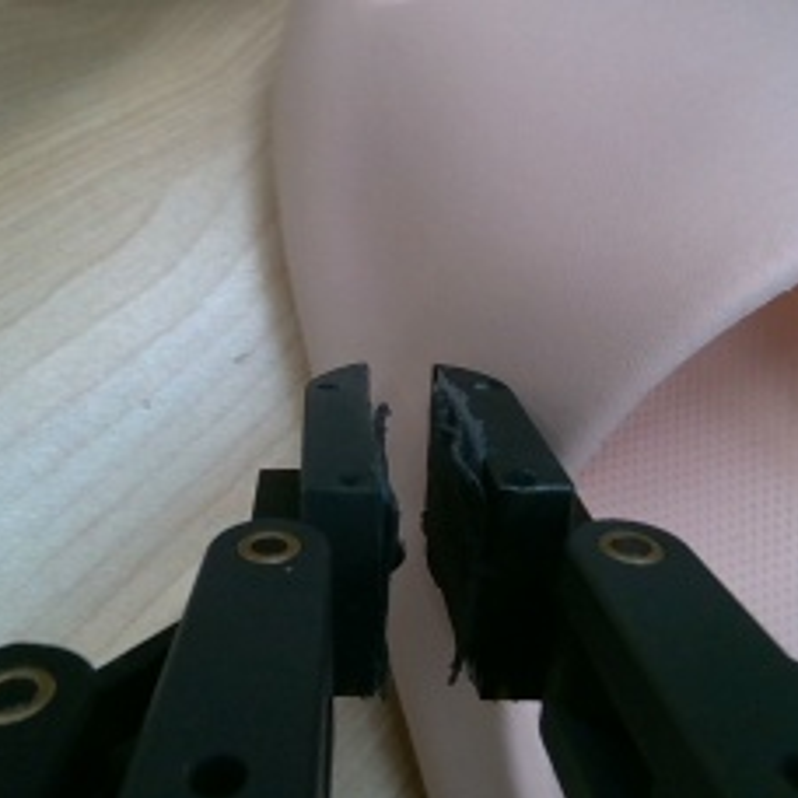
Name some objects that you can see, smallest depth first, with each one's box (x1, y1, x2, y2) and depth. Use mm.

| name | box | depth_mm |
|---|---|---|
| black plastic part | [424, 368, 588, 700] | 84 |
| black plastic part | [298, 364, 402, 696] | 86 |

